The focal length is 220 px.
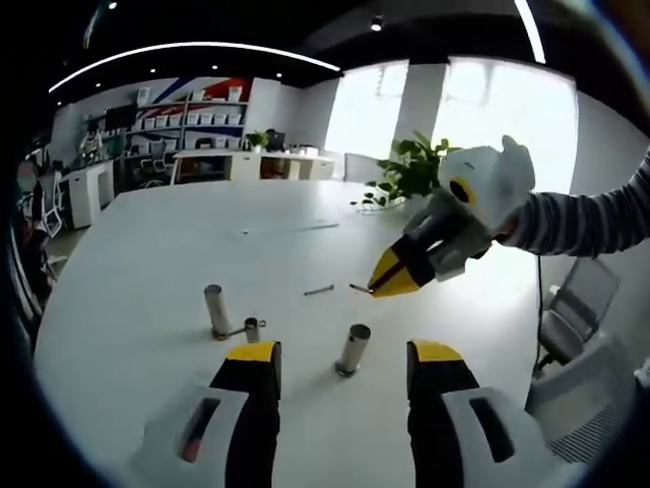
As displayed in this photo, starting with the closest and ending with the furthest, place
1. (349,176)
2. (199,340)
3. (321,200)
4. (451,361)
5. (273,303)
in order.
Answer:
(451,361)
(199,340)
(273,303)
(321,200)
(349,176)

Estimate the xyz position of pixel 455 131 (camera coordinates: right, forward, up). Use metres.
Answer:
(1.465, 2.136, 1.471)

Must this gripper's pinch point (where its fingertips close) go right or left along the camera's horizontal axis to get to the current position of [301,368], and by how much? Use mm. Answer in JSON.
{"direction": "left", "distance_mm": 44}

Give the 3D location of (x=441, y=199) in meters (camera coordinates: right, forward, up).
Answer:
(0.106, 0.203, 0.051)

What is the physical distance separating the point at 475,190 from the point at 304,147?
4.02 m

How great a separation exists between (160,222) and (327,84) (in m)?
5.15

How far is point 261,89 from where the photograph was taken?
13.211ft

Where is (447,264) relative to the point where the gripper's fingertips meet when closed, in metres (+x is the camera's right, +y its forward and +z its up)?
(0.098, 0.069, 0.043)

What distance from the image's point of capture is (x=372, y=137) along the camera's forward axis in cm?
325.3

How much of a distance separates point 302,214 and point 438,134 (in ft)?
8.45

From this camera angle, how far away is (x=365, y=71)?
309.3cm

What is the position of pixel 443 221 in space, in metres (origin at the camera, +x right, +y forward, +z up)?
(0.105, 0.198, 0.027)

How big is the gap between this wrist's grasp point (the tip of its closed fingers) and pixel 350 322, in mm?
168

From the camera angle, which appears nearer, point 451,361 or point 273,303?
point 451,361

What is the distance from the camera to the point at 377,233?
60.6cm

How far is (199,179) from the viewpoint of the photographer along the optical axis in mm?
3460

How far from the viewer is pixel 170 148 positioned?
3.12 metres

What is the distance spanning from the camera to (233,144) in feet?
13.45

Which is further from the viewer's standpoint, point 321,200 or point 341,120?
point 341,120

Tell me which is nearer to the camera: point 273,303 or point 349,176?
point 273,303

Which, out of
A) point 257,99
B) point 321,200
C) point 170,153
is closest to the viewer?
point 321,200

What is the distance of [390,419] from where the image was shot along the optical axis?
0.519 ft

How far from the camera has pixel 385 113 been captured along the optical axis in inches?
116.57

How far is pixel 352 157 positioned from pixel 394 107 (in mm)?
2024

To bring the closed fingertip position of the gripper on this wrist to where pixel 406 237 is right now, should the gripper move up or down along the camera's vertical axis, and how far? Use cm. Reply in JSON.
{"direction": "up", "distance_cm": 7.0}

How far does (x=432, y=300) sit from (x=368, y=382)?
0.22m

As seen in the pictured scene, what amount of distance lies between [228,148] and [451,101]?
171.49 inches
